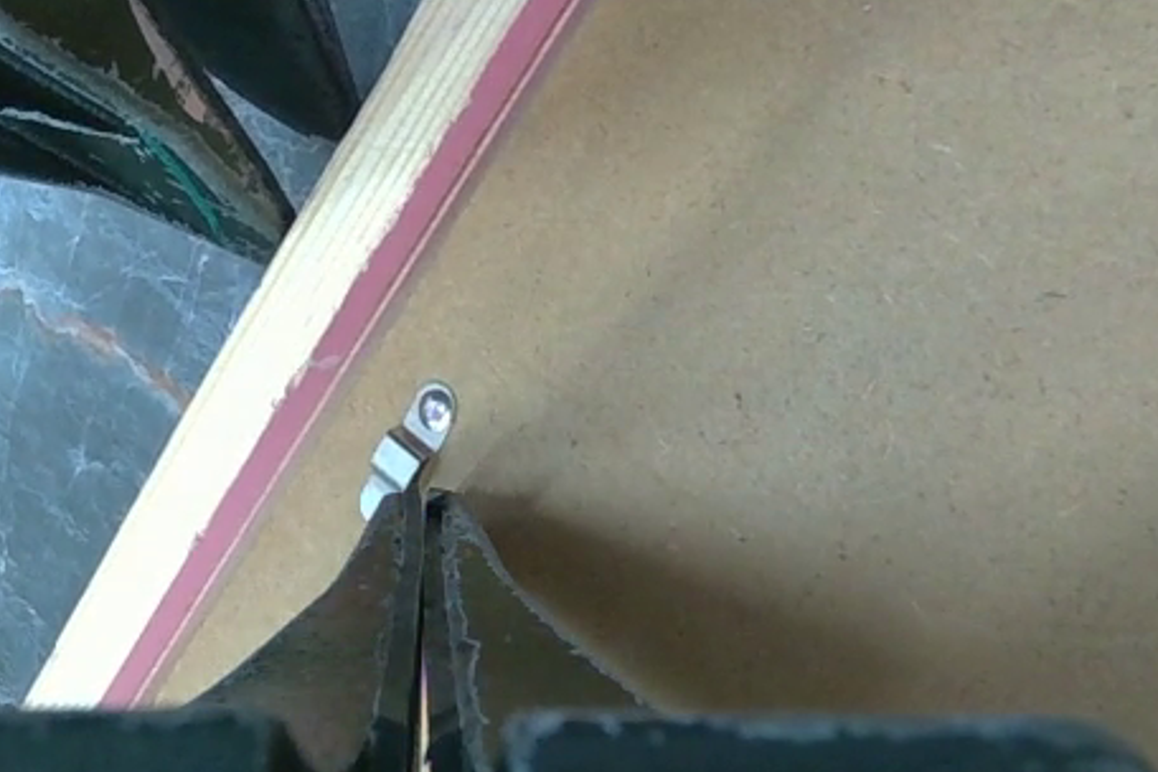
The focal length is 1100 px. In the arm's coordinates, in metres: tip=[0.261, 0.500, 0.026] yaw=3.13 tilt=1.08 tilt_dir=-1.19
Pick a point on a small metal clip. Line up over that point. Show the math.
Small metal clip: pixel (407, 450)
Spot straight below the gripper: (441, 514)
Offset right in the image: about -0.007 m
Offset up in the image: about 0.009 m
Image right, in the arm's axes = (cos(yaw), sin(yaw)) = (cos(3.13), sin(3.13)) = (-1.000, 0.012)
Image up, in the arm's axes = (-sin(yaw), cos(yaw)) = (-0.012, -1.000)
Move = offset right * image right + offset up * image up = -0.007 * (-1.000, 0.012) + 0.009 * (-0.012, -1.000) = (0.007, -0.009) m
New position = tip + move = (0.261, 0.500) + (0.007, -0.009) = (0.268, 0.491) m
Distance to move = sqrt(0.007^2 + (-0.009)^2) = 0.011 m
Already lined up (within 0.02 m)? 0.011 < 0.02, so yes
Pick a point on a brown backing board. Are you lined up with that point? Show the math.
Brown backing board: pixel (961, 298)
Spot straight below the gripper: (441, 514)
Offset right in the image: about 0.067 m
Offset up in the image: about 0.025 m
Image right, in the arm's axes = (cos(yaw), sin(yaw)) = (cos(3.13), sin(3.13)) = (-1.000, 0.012)
Image up, in the arm's axes = (-sin(yaw), cos(yaw)) = (-0.012, -1.000)
Move = offset right * image right + offset up * image up = 0.067 * (-1.000, 0.012) + 0.025 * (-0.012, -1.000) = (-0.067, -0.024) m
New position = tip + move = (0.261, 0.500) + (-0.067, -0.024) = (0.194, 0.476) m
Distance to move = sqrt((-0.067)^2 + (-0.024)^2) = 0.071 m
Lined up (within 0.02 m)? 0.071 >= 0.02, so no
